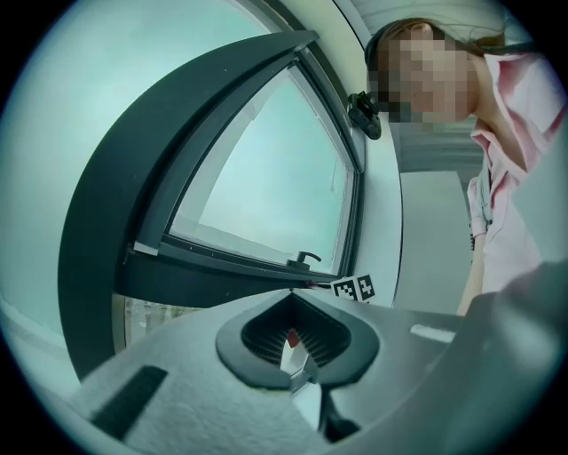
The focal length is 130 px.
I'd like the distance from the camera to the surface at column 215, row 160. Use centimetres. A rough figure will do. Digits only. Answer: 26
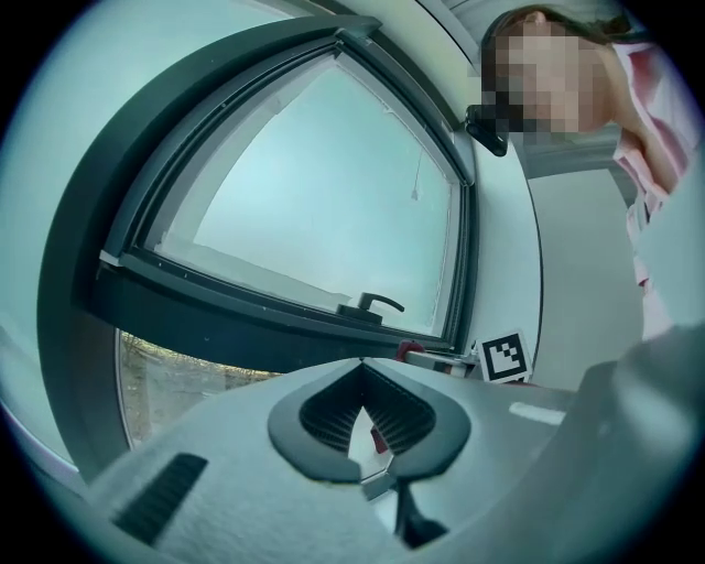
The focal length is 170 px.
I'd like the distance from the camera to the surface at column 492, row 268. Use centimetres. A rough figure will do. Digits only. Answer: 56
